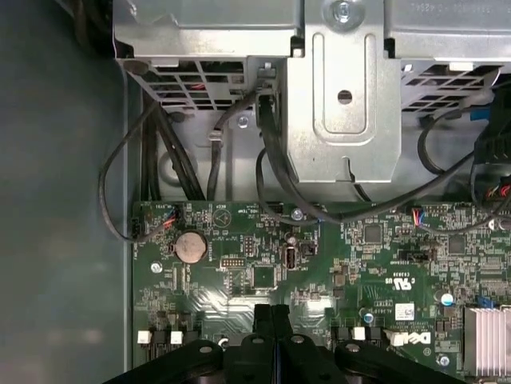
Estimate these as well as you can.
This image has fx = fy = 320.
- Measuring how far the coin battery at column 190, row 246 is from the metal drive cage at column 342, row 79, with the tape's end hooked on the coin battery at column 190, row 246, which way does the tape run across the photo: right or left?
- right
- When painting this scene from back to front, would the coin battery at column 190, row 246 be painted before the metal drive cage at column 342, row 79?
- yes
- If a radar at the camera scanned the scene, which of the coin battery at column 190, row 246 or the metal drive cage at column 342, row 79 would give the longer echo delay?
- the coin battery
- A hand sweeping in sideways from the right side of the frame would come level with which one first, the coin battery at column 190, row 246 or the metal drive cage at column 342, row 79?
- the metal drive cage
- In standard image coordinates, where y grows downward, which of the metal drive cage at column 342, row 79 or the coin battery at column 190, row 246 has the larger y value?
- the coin battery
